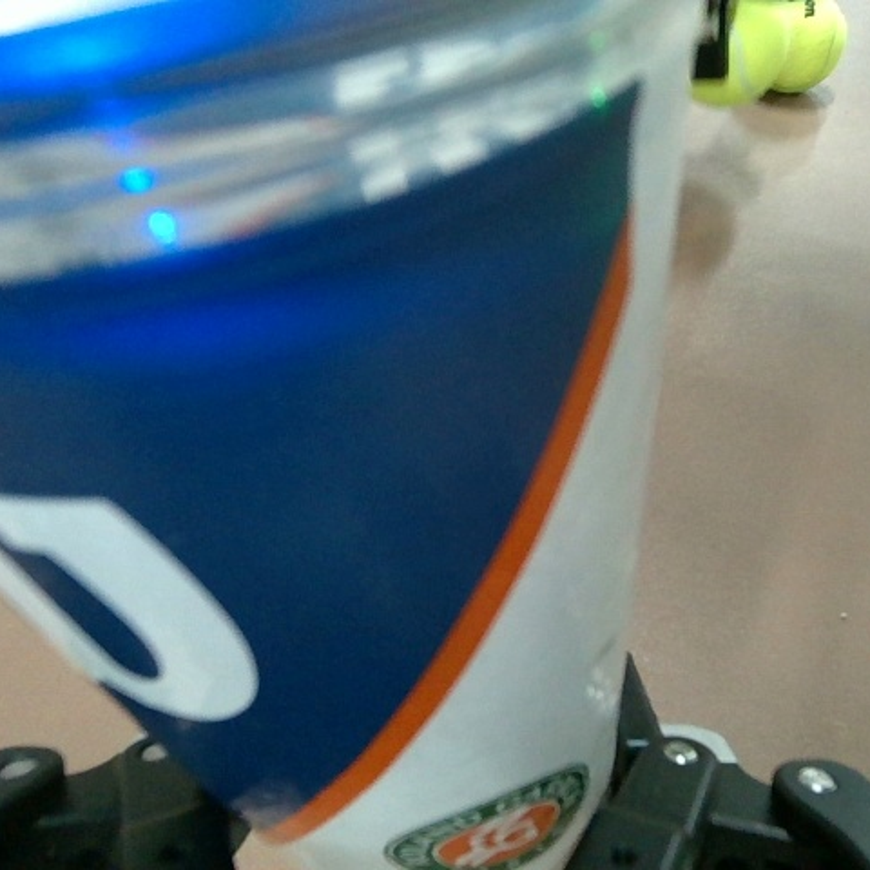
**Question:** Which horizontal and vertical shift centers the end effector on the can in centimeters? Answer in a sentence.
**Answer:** The offset is 0.3 centimetres to the left and 8.3 centimetres up.

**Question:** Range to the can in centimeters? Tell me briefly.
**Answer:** About 4.6 centimetres.

